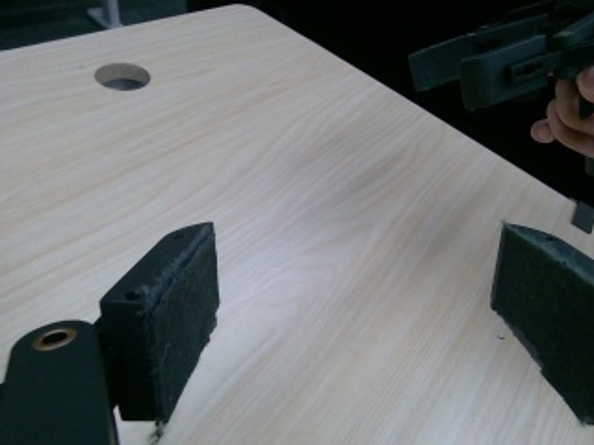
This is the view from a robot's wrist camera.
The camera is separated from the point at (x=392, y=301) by 0.292 m.
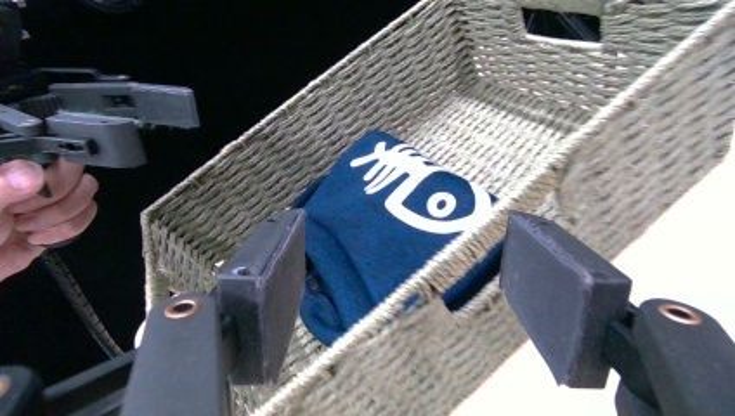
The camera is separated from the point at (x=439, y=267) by 0.169 m.
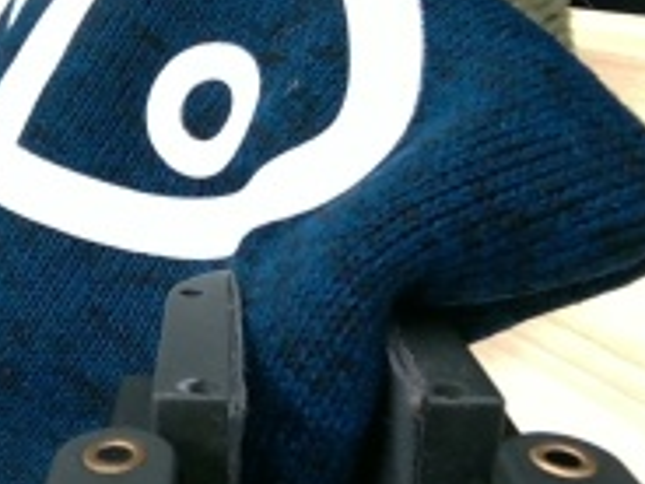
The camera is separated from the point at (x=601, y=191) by 0.089 m.
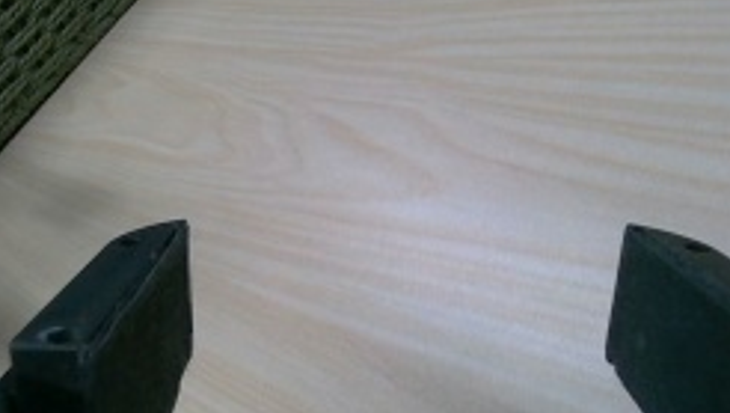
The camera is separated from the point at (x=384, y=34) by 0.256 m.
